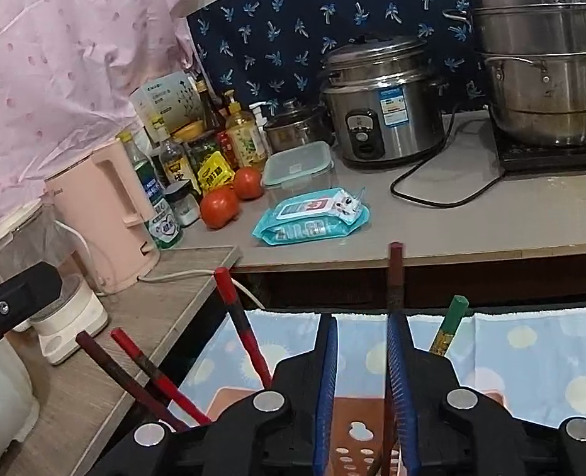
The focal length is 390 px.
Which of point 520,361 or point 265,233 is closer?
point 520,361

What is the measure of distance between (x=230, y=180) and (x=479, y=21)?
0.670 metres

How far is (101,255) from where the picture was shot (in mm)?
633

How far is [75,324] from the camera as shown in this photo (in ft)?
1.837

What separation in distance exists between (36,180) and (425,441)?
86.6 centimetres

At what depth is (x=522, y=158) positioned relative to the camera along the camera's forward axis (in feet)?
1.918

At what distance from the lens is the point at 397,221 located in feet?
2.015

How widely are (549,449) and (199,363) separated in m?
0.490

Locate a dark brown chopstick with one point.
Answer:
(393, 298)

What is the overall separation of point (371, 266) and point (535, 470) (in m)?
0.506

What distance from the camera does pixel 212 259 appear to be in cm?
65.7

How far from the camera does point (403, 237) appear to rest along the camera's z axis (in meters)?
0.569

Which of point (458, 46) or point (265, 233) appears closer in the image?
point (265, 233)

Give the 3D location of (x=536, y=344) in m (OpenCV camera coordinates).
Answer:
(0.256, 0.117, 0.348)

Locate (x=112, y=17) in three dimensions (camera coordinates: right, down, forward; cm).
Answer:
(-50.4, -56.4, 83.4)

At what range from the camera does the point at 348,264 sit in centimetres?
57.3

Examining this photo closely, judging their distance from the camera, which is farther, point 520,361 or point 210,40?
point 210,40

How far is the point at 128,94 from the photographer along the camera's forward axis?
38.88 inches
